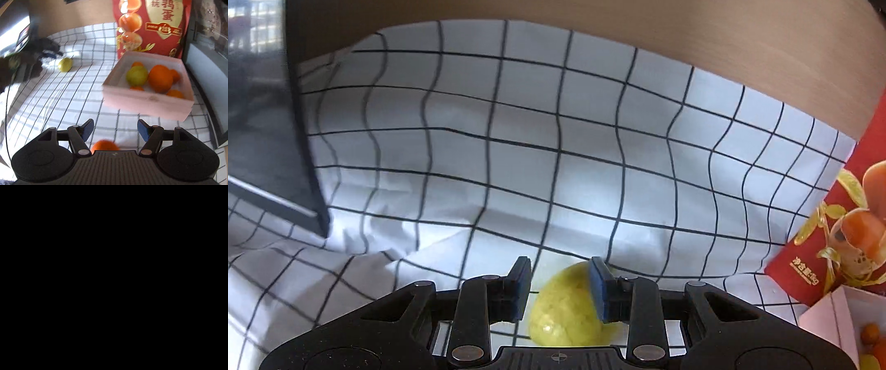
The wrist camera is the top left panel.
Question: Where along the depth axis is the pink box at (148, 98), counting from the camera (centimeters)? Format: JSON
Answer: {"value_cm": 20.0}

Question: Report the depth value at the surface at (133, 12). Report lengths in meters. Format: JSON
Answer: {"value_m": 0.260}

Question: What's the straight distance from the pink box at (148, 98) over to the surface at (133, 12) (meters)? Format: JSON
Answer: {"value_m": 0.278}

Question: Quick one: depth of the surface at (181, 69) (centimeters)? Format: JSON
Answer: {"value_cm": 27.8}

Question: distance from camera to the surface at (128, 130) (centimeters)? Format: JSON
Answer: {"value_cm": 21.5}

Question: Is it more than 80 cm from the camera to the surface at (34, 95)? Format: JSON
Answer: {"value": false}

